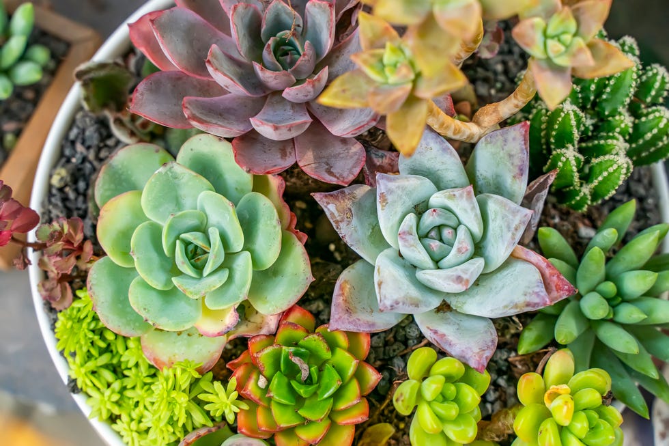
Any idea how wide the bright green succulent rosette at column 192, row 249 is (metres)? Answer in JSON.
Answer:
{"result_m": 0.086}
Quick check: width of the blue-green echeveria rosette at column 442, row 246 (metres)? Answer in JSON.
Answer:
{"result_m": 0.090}
